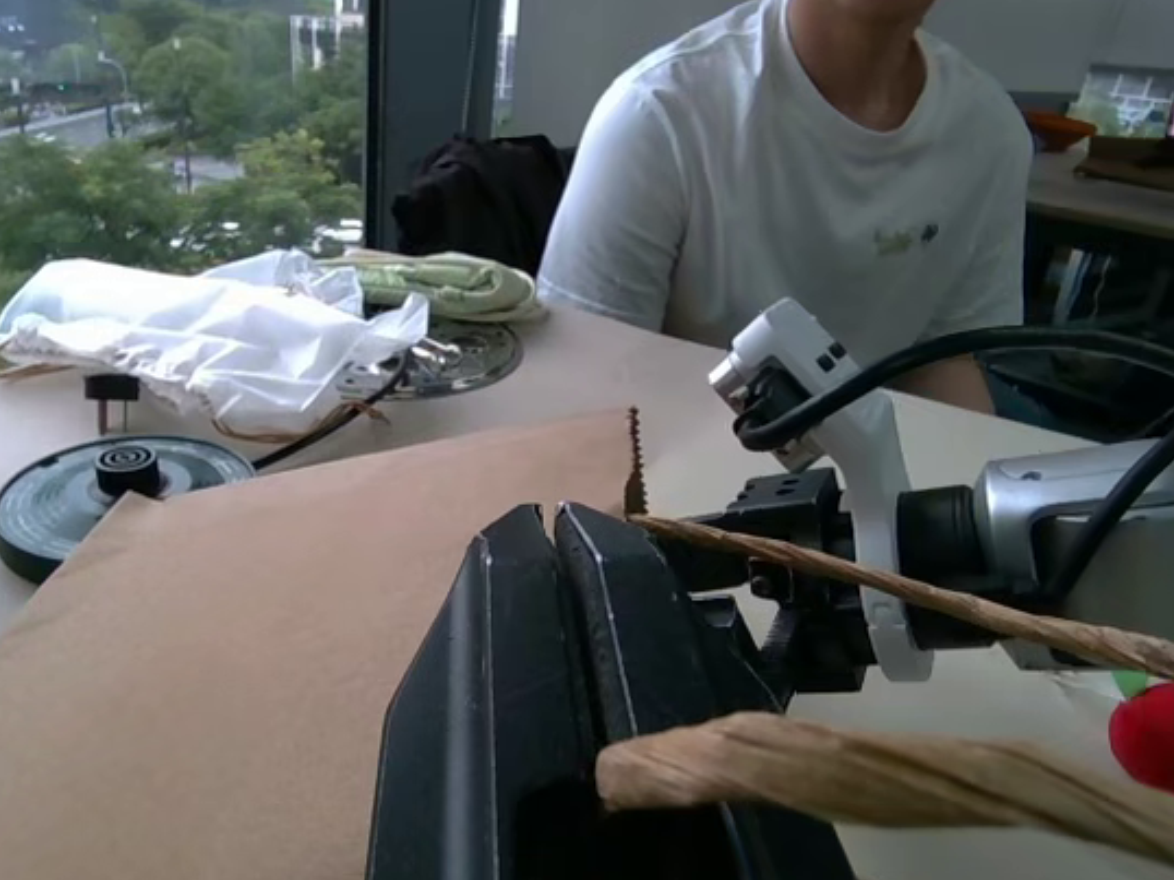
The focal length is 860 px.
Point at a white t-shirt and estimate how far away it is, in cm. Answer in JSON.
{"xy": [812, 169], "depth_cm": 74.3}
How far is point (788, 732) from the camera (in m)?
0.063
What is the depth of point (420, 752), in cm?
6.1
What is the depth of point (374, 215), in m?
1.146
